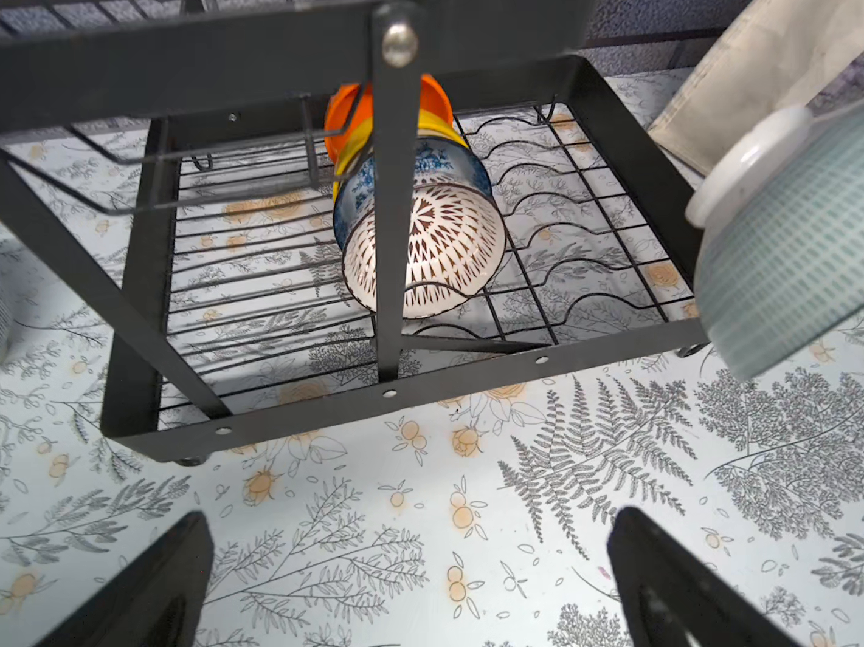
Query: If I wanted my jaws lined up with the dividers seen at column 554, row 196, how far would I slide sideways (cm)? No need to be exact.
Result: 14 to the right
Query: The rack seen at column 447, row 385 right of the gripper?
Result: Yes.
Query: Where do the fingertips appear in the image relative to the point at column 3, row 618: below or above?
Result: Above.
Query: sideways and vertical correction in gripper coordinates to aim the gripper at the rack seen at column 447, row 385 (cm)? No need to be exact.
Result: 3 to the right / 7 down
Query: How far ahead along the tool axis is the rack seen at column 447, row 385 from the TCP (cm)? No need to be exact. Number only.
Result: 14
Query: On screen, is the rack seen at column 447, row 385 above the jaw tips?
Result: Yes.
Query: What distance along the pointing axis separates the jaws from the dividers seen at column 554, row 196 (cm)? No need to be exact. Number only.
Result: 33
